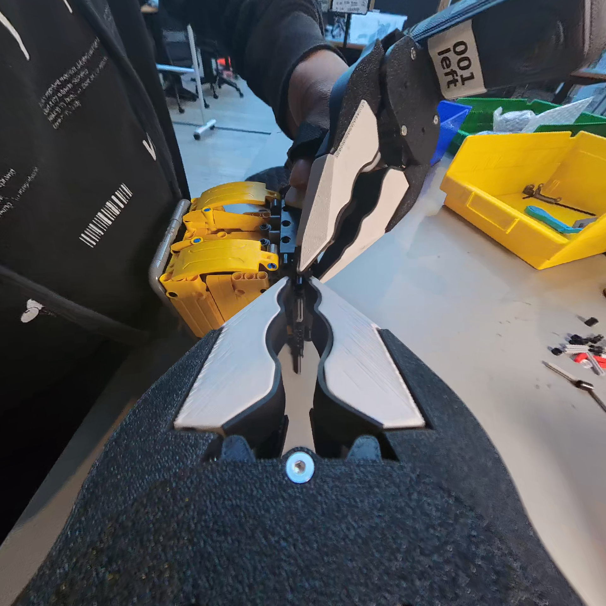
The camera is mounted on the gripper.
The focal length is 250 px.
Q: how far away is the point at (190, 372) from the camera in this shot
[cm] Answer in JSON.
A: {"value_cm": 7.7}
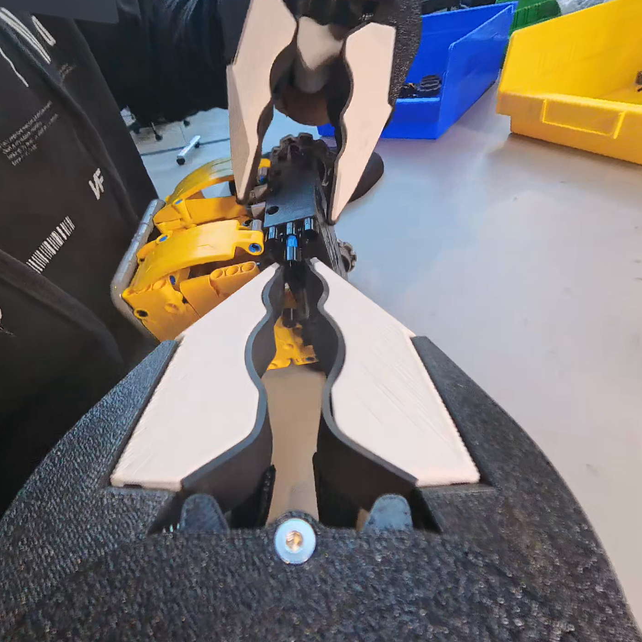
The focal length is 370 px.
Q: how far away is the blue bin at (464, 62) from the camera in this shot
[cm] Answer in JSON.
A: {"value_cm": 44.8}
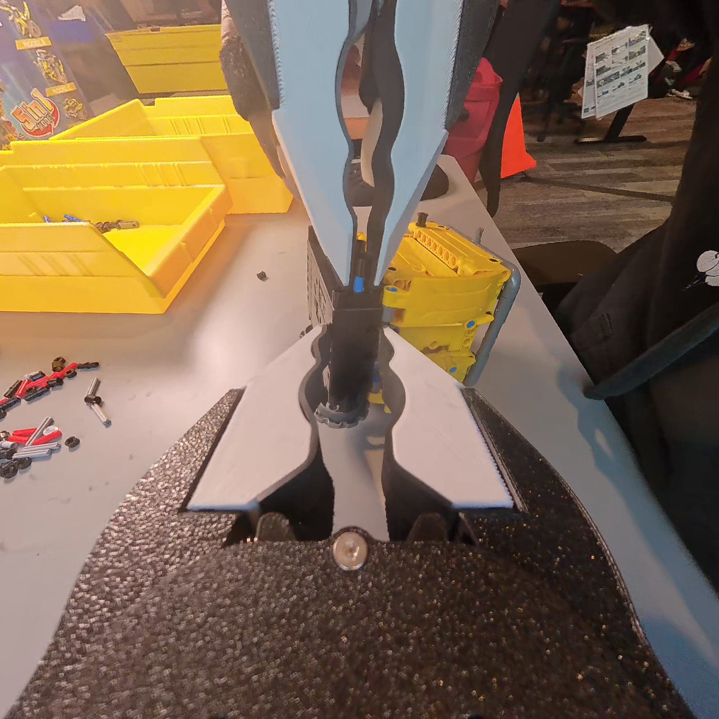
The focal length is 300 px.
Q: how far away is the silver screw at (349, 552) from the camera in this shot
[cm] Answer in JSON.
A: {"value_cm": 5.3}
